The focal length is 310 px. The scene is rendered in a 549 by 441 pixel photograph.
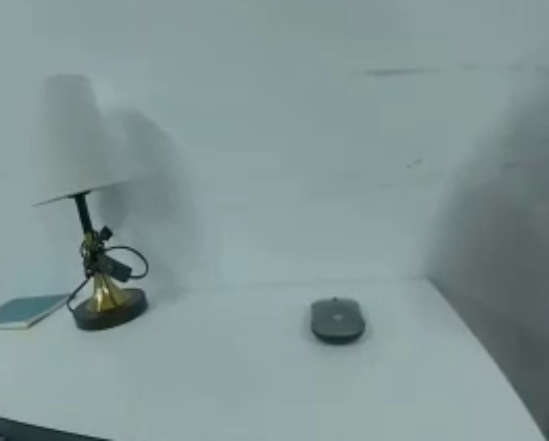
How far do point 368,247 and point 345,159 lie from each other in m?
0.137

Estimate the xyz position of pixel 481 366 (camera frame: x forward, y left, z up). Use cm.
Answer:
(26.7, -20.7, -12.9)

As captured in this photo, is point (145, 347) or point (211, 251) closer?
point (145, 347)

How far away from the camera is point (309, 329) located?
0.366m

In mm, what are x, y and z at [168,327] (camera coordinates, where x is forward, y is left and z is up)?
(403, 147, -145)

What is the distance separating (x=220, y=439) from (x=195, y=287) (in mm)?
354

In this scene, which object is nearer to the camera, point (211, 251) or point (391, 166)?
point (391, 166)

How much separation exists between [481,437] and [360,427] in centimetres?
9.4

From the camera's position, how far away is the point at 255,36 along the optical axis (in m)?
0.464

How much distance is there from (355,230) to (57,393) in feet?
1.527

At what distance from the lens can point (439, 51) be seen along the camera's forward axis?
0.440 m

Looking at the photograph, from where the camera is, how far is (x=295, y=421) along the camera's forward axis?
0.728 ft

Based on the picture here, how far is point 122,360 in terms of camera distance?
1.066 feet

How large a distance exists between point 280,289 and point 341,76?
330mm

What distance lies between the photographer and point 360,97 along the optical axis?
0.465 meters

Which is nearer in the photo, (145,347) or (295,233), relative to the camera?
(145,347)

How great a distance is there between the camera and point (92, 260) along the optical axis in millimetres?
437

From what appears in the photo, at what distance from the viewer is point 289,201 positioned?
499 millimetres

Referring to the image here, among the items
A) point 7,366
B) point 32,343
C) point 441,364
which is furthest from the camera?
point 32,343

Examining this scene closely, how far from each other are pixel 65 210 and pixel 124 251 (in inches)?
6.09

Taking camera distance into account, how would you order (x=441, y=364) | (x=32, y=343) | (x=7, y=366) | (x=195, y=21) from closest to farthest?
(x=441, y=364) → (x=7, y=366) → (x=32, y=343) → (x=195, y=21)

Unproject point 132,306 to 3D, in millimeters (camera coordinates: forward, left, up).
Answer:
(449, 222, -129)

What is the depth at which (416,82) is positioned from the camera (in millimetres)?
452
